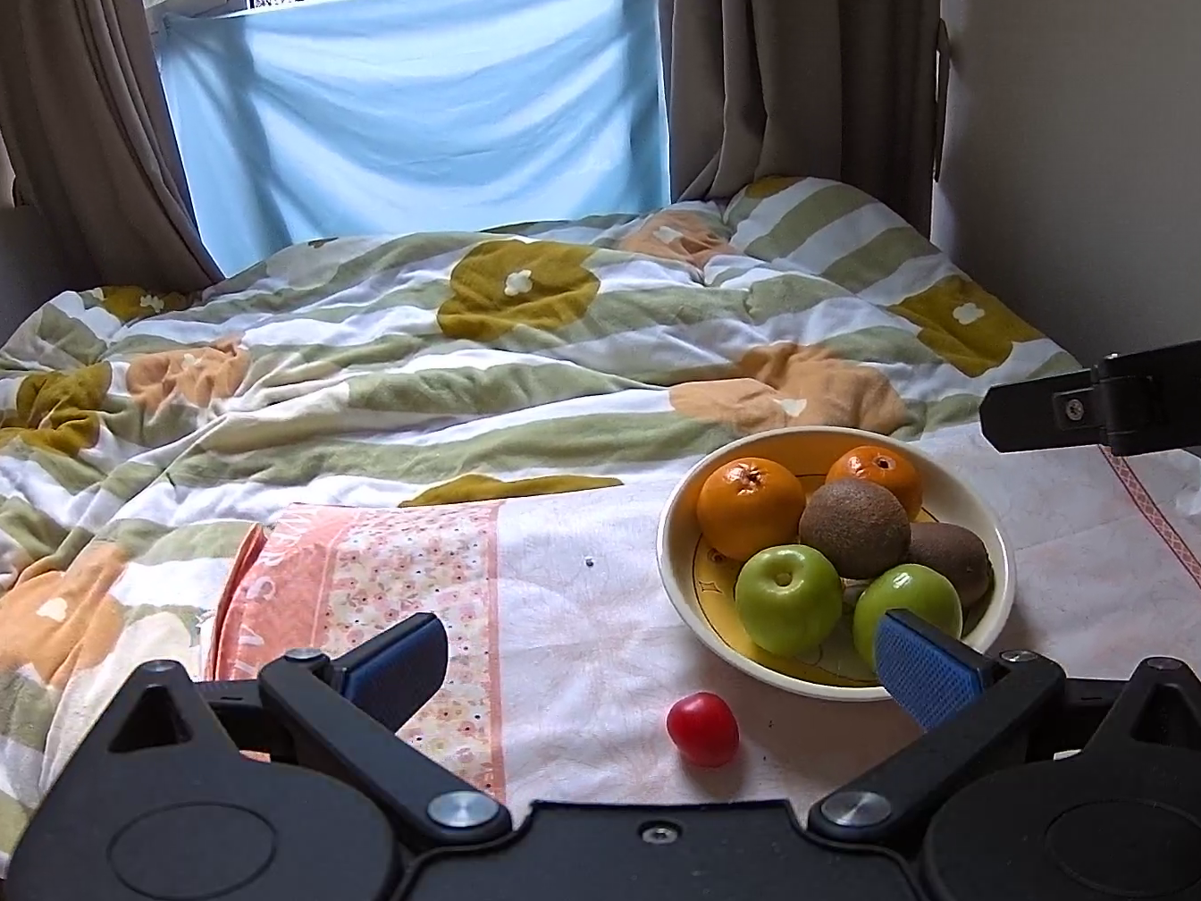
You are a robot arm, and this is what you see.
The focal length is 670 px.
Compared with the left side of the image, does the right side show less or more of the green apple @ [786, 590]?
More.
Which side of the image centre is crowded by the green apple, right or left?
Right.
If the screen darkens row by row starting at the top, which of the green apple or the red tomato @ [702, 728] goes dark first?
The green apple.
